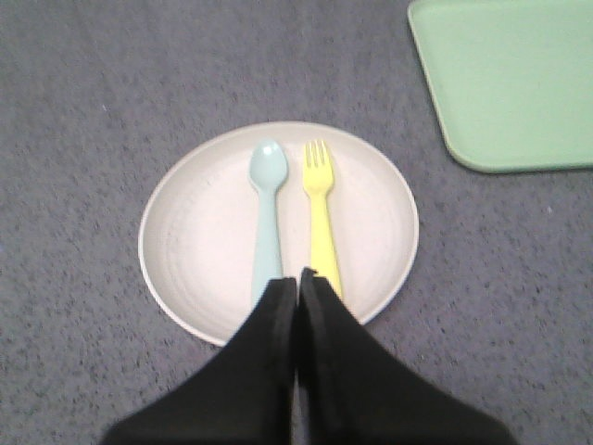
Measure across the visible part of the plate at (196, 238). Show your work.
True size ≈ 19.6 cm
Opposite edges: (139, 250), (415, 207)
Apparent size = √((415 - 139)² + (250 - 207)²) = 279 px
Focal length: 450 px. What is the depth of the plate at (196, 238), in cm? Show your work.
Depth = focal length × true size / apparent size = 450 × 19.6 / 279 = 31.6 cm
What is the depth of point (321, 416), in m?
0.068
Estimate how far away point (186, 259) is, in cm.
33.6
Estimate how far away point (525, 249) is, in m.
0.329
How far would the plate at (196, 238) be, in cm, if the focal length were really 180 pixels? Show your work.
Depth = focal length × true size / apparent size = 180 × 19.6 / 279 = 12.6 cm
